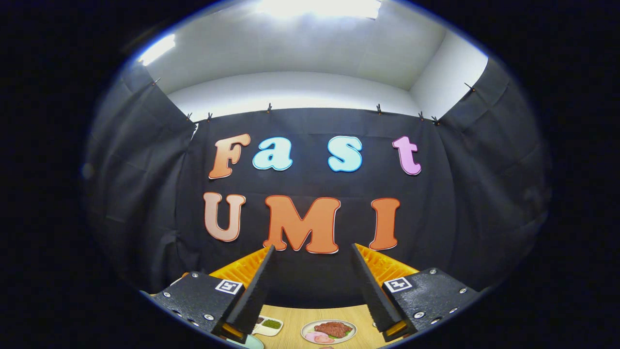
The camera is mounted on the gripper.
measured depth of the surface at (386, 104) (inches): 44.1
the surface at (438, 109) distance to camera (inches): 37.9
the surface at (390, 185) depth (from camera) (inches): 28.5
the surface at (216, 159) depth (from camera) (inches): 31.3
lens-to-surface at (449, 181) distance (inches): 27.4
